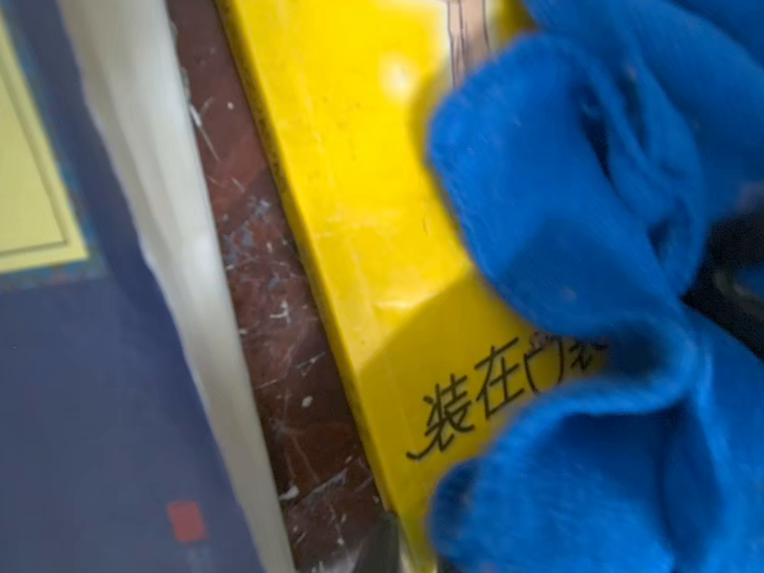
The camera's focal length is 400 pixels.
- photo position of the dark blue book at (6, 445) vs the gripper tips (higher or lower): higher
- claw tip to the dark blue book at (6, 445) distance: 80 millimetres
